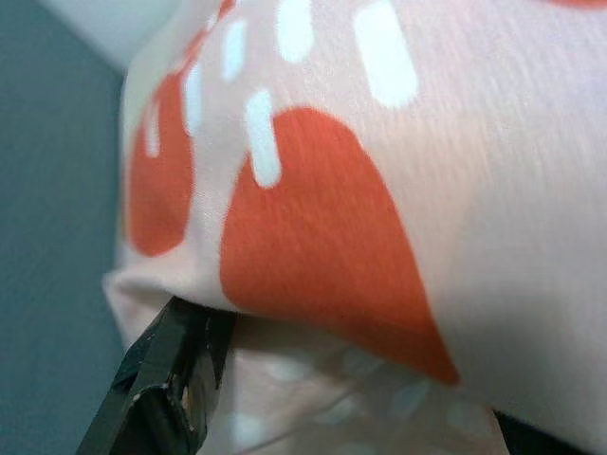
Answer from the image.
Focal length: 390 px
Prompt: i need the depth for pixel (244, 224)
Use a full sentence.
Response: Pixel (244, 224) has a depth from the camera of 0.07m.

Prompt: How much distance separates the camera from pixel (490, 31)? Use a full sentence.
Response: The range from the camera to pixel (490, 31) is 0.05m.

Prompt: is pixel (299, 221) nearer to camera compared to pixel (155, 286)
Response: yes

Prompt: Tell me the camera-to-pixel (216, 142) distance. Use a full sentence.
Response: The range from the camera to pixel (216, 142) is 0.07m.

